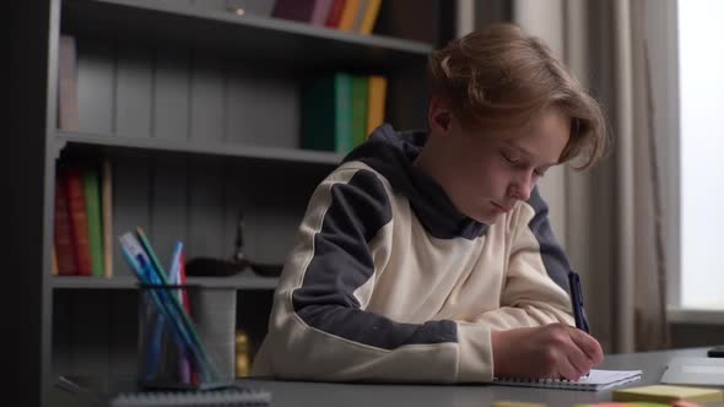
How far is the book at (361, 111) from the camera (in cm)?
265.8
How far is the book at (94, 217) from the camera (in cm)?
225.2
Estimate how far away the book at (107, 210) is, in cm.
227.5
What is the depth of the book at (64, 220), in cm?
219.3
